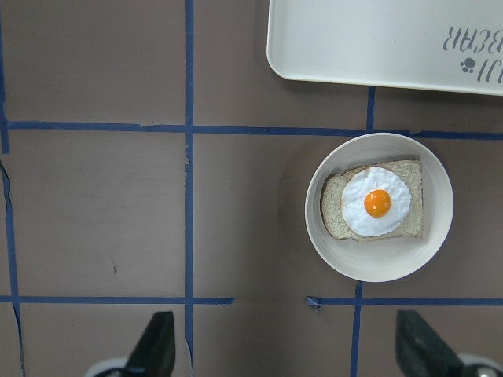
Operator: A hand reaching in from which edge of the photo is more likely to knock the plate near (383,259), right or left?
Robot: Right.
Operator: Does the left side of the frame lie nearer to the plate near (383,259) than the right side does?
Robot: No.
